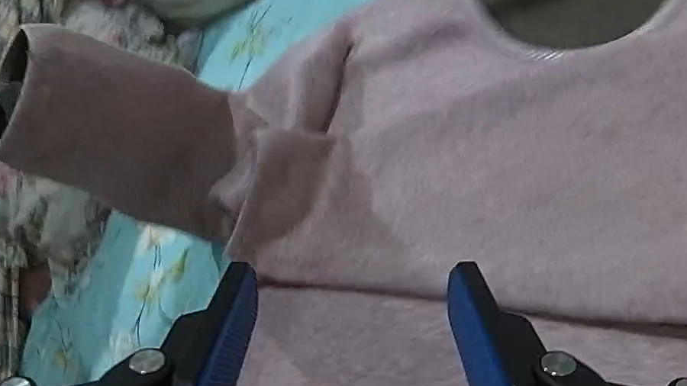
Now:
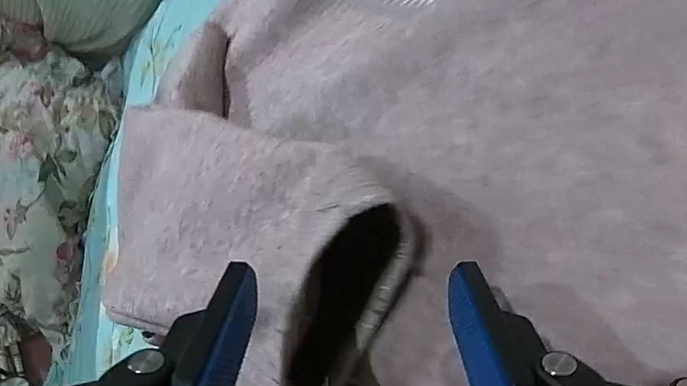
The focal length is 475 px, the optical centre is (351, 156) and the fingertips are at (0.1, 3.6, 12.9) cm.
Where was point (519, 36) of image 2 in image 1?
[604, 93]
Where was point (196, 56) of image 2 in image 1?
[323, 45]
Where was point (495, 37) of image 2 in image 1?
[590, 90]
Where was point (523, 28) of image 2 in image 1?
[607, 89]
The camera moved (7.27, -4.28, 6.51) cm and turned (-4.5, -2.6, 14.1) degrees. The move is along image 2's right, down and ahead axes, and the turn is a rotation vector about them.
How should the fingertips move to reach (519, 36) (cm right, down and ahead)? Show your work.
In image 1: (604, 93)
Lens distortion: too large to triangulate
Depth by eye ≈ 13.8 cm
Right of the camera ≈ 5.2 cm
Down from the camera ≈ -3.8 cm
From the fingertips = (right, down, depth) - fingertips = (5.2, -3.8, 13.8) - (0.1, 3.6, 12.9) = (5.1, -7.4, 0.9) cm
Is that point where the fingertips would close? no
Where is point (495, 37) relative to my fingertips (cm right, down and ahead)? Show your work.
In image 1: (590, 90)
Lens distortion: too large to triangulate
Depth by eye ≈ 14.5 cm
Right of the camera ≈ 4.7 cm
Down from the camera ≈ -3.8 cm
From the fingertips = (right, down, depth) - fingertips = (4.7, -3.8, 14.5) - (0.1, 3.6, 12.9) = (4.6, -7.4, 1.6) cm
Is that point where the fingertips would close? no
